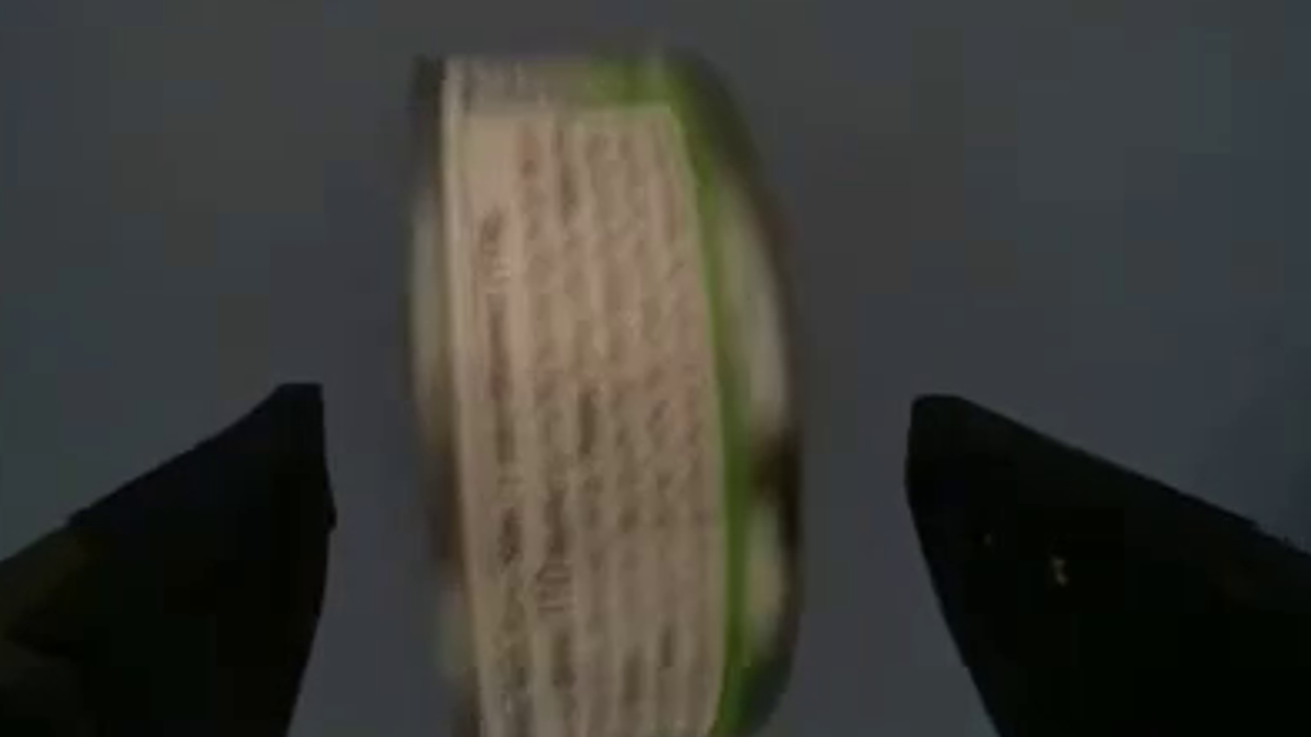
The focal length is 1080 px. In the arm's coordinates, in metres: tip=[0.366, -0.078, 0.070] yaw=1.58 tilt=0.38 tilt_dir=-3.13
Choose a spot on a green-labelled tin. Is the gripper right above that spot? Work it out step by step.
Green-labelled tin: pixel (605, 405)
Where the gripper would land: (643, 451)
Gap right in the picture: about -0.004 m
Gap up in the picture: about 0.006 m
Picture right, in the arm's axes = (cos(yaw), sin(yaw)) = (cos(1.58), sin(1.58)) = (-0.009, 1.000)
Picture up, in the arm's axes = (-sin(yaw), cos(yaw)) = (-1.000, -0.009)
Move = gap right * picture right + gap up * picture up = -0.004 * (-0.009, 1.000) + 0.006 * (-1.000, -0.009) = (-0.006, -0.004) m
New position = tip + move = (0.366, -0.078) + (-0.006, -0.004) = (0.360, -0.082) m
Distance to move = sqrt((-0.006)^2 + (-0.004)^2) = 0.007 m
Lined up (within 0.02 m)? 0.007 < 0.02, so yes
